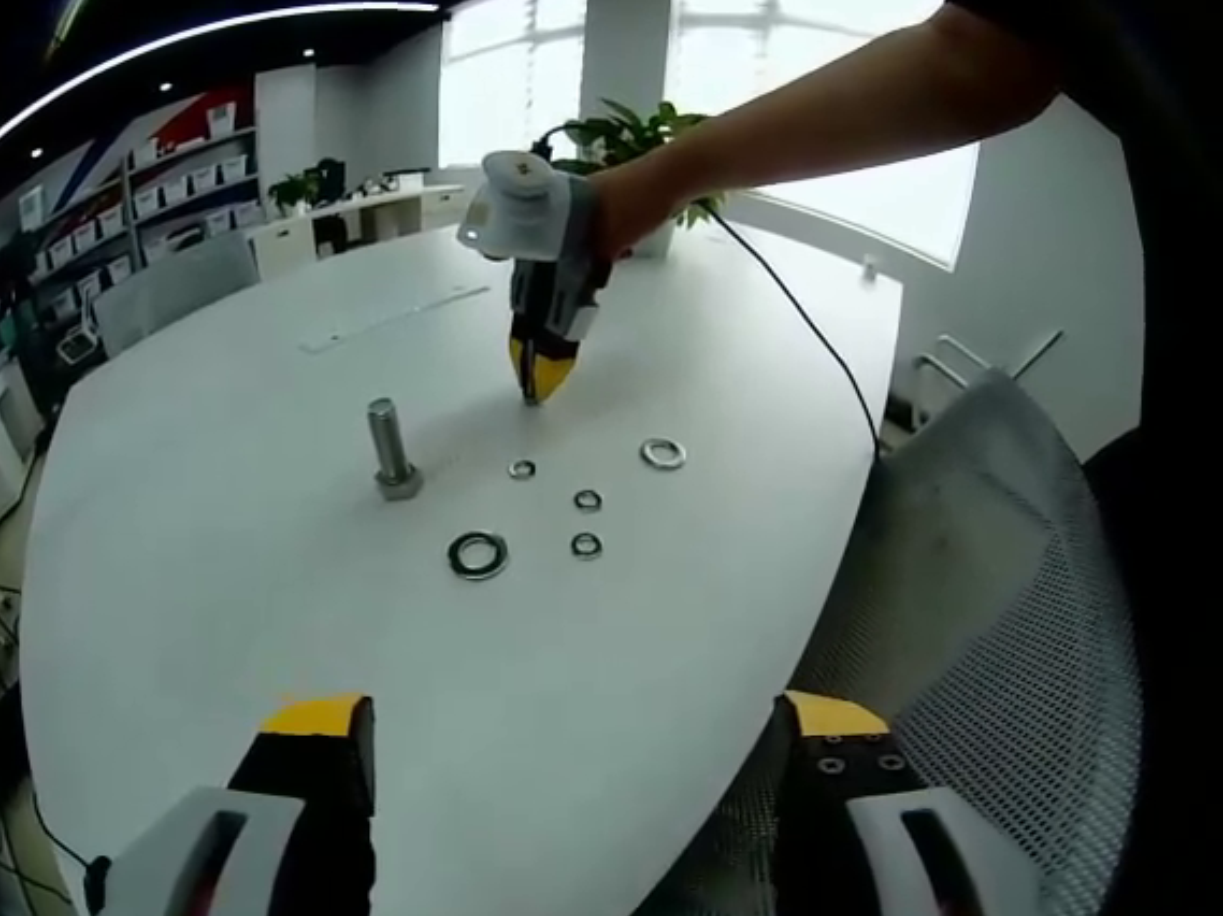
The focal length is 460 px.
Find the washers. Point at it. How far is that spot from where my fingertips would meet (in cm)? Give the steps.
Where the fingertips would meet: pixel (573, 717), depth: about 11.6 cm
Washers: pixel (476, 551), depth: about 26.1 cm
Ahead = object depth - fingertip depth = 26.1 - 11.6 = 14.5 cm
Right of the fingertips: about -5.3 cm
Down from the fingertips: about -3.1 cm
Straight-line distance = sqrt(ahead^2 + right^2 + down^2) = sqrt(14.5^2 + (-5.3)^2 + (-3.1)^2) = 15.7 cm
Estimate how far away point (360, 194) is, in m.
2.62
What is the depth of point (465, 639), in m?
0.22
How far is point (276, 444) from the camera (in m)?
0.34
